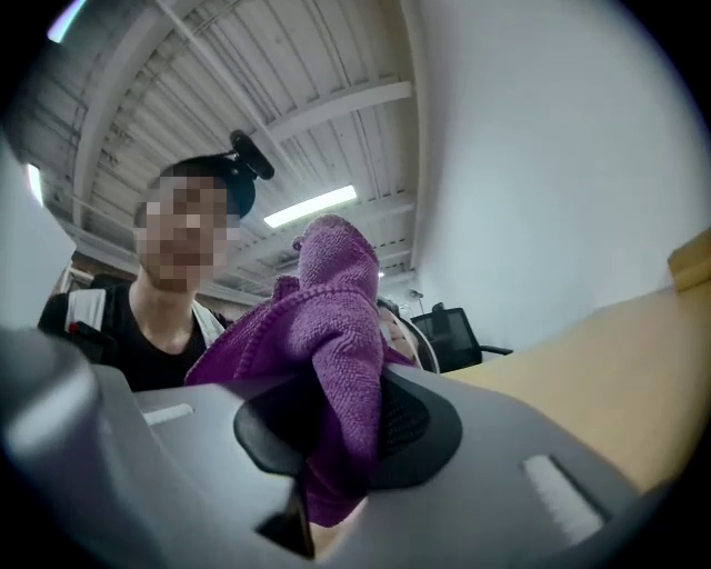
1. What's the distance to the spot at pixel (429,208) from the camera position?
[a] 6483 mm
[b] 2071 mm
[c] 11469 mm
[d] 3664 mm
[b] 2071 mm
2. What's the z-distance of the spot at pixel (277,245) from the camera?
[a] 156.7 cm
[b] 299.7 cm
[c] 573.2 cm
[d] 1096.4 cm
[b] 299.7 cm
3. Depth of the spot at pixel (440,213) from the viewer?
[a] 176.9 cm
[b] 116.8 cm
[a] 176.9 cm
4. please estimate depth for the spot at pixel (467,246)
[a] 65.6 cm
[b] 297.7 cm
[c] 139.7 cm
[c] 139.7 cm
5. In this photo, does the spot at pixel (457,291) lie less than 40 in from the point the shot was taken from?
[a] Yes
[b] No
[b] No
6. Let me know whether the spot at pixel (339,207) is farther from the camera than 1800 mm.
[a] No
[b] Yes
[b] Yes
